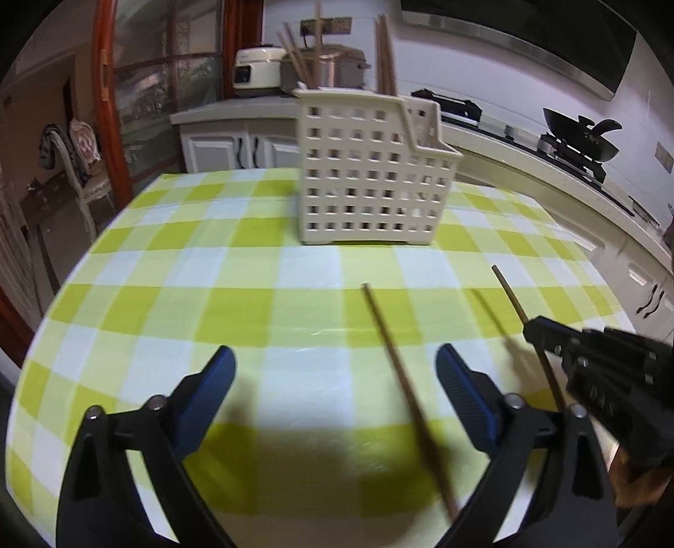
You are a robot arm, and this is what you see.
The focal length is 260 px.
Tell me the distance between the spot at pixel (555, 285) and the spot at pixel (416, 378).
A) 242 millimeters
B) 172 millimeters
A)
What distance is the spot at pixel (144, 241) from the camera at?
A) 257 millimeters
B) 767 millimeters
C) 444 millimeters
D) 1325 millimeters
A)
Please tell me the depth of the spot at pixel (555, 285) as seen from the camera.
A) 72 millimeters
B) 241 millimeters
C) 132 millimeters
B)
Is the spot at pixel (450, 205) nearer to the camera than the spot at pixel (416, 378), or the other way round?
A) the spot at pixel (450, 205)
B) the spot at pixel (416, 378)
B)
